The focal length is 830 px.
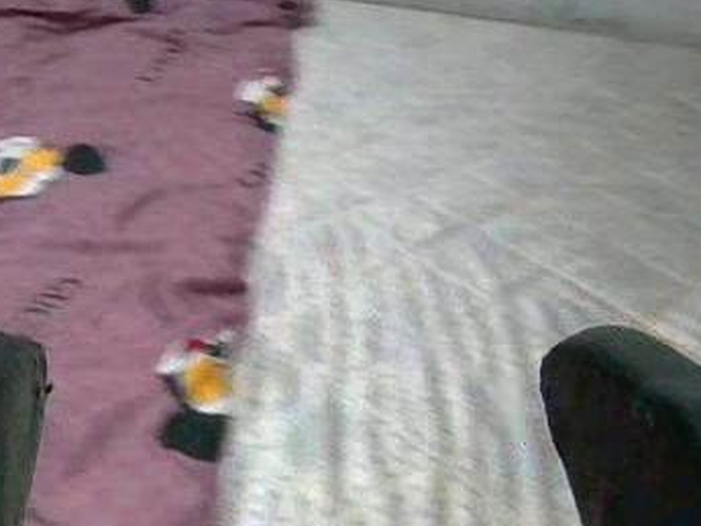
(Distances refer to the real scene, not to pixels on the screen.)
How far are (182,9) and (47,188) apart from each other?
16.92 inches

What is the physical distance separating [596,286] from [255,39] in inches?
21.40

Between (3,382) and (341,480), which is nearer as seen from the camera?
(3,382)

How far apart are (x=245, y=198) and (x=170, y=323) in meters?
0.214

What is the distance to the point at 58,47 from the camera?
981mm

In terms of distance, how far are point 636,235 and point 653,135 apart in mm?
261

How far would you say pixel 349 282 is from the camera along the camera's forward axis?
0.746m

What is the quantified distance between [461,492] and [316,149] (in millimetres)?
474

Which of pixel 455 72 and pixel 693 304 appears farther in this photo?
pixel 455 72

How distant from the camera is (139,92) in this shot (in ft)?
3.051

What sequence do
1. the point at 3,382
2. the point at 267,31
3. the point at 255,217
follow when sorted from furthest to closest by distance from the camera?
the point at 267,31 > the point at 255,217 > the point at 3,382

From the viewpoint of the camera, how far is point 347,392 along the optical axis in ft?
2.080

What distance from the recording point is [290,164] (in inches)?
35.55

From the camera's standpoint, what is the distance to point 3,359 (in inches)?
3.22

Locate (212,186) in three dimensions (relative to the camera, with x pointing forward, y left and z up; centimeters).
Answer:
(80.2, 13.5, 7.4)

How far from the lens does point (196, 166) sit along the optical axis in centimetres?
82.6

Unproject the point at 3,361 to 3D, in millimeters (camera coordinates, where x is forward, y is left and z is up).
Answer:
(82, 36, -10)

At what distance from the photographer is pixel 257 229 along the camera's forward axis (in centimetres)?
78.9

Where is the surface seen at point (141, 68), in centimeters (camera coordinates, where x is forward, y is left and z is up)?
(97.3, 24.9, 23.1)

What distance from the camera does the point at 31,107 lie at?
0.870 m

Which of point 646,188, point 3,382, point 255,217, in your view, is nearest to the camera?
point 3,382

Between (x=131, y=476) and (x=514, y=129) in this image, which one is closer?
(x=131, y=476)

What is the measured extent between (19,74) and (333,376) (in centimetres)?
55.3
